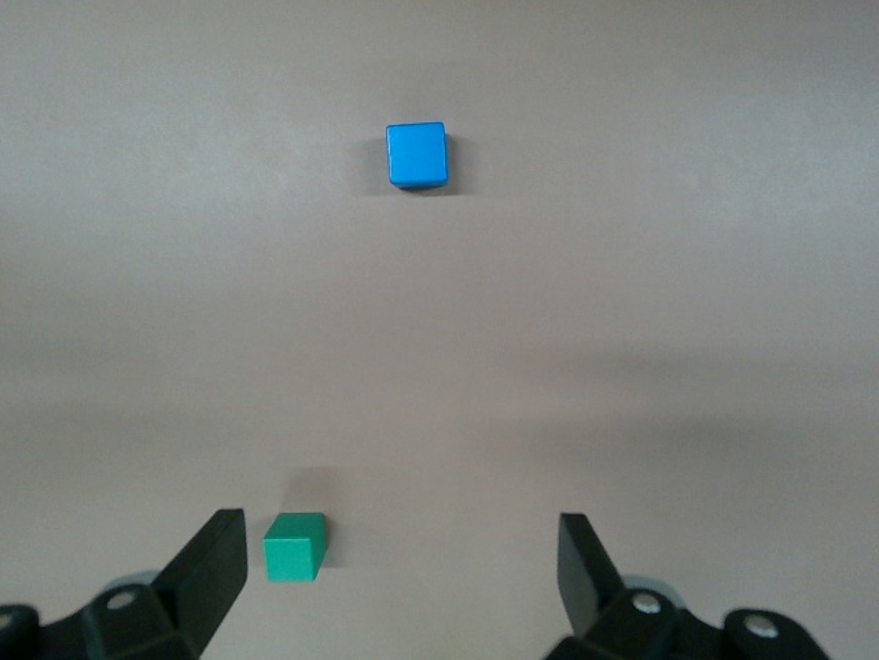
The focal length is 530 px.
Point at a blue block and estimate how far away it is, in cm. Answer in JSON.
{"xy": [416, 145], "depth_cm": 45.3}
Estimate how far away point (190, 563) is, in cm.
12.0
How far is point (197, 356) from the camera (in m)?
0.55
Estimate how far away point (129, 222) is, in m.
0.52
